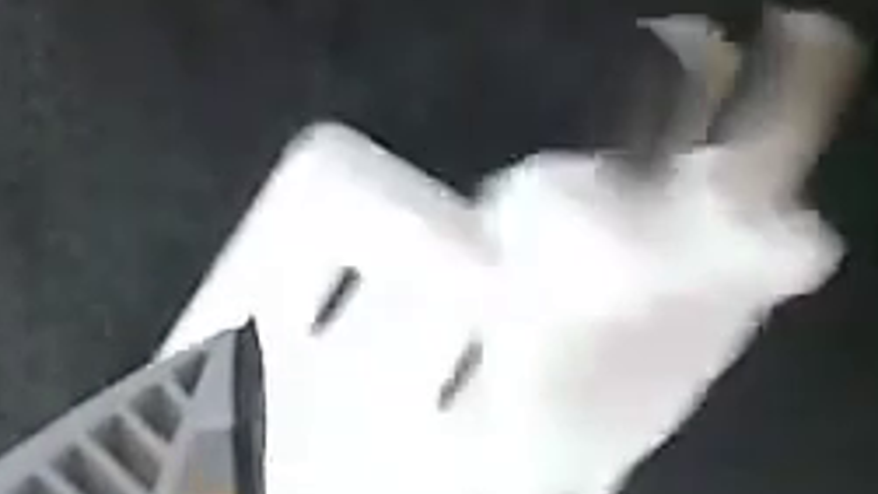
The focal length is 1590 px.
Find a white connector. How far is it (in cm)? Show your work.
Location: (477, 362)
Opposite edges: (272, 176), (625, 478)
Apparent span = sqrt((625 - 272)**2 + (478 - 176)**2) = 465 px
Actual span ~ 4.2 cm
Distance from the camera = focal length * actual span / apparent span = 1590 * 4.2 / 465 = 14.4 cm
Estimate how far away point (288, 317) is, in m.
0.144
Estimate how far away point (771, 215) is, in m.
0.132
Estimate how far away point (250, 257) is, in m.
0.147
